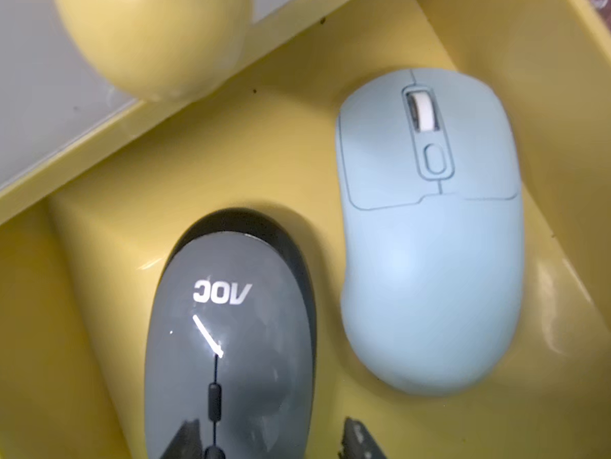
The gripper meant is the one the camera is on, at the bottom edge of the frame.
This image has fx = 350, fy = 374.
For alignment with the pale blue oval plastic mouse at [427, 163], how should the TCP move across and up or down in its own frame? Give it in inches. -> You'd move 1.9 in to the right and 2.3 in up.
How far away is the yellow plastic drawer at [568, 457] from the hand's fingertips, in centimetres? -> The gap is 11.4 cm.
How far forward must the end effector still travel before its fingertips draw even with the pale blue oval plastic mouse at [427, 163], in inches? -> I'd say 1.9 in.
